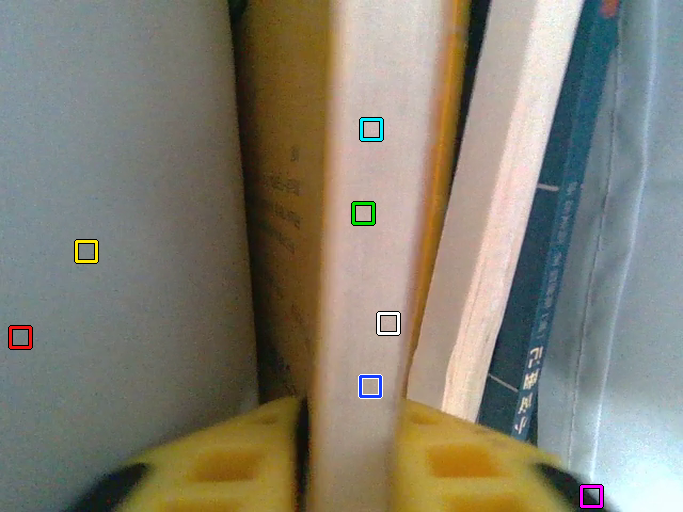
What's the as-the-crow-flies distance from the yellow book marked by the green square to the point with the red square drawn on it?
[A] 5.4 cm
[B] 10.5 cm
A
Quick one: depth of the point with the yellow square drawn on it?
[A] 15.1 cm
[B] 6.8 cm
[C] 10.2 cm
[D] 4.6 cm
B
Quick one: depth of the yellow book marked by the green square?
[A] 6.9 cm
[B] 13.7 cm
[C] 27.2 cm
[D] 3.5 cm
A
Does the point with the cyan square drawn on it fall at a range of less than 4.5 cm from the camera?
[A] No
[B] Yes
A
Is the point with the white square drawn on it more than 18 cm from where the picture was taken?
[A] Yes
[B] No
B
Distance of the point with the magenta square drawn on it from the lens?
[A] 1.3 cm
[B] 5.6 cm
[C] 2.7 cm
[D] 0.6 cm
B
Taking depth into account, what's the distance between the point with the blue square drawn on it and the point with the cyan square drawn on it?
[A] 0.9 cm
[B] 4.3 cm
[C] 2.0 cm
B
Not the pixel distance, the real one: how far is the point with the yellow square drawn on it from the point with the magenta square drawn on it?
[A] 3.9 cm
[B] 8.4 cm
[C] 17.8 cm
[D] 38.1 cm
B
